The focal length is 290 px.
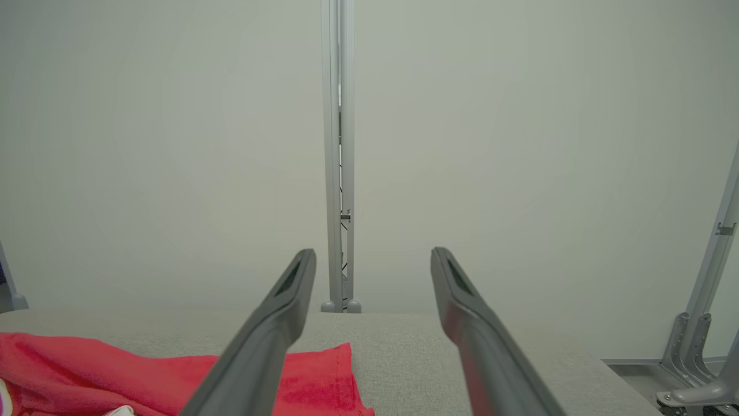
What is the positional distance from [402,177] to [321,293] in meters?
0.374

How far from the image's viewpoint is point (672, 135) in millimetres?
632

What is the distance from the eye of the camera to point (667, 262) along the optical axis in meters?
0.700

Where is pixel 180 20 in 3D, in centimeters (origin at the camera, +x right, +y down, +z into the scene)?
(-42.7, -47.5, 61.9)

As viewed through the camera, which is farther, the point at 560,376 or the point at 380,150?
the point at 380,150

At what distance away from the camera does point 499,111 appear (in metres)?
0.652

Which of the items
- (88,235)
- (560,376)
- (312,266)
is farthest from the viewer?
(88,235)

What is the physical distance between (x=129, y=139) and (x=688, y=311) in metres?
1.497

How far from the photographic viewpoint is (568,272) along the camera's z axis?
725 mm

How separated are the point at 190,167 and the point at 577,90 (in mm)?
926

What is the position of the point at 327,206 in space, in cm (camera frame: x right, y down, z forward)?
(-10.8, -6.3, 71.8)

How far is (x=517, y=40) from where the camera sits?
2.022ft

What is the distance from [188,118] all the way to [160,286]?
1.487 ft

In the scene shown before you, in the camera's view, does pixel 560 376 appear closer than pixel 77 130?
Yes

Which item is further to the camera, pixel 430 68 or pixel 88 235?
pixel 88 235

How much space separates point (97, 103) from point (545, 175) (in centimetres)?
109.0

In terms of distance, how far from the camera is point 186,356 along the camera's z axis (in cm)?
33.9

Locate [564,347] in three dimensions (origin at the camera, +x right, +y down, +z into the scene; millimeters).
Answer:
(279, 167, 405)

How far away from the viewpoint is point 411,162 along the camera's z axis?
69.2 centimetres

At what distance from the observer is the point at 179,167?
694 mm

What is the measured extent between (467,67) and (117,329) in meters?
0.827

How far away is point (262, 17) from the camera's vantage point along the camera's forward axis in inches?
24.38

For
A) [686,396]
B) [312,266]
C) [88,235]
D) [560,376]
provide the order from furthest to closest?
[88,235], [686,396], [560,376], [312,266]
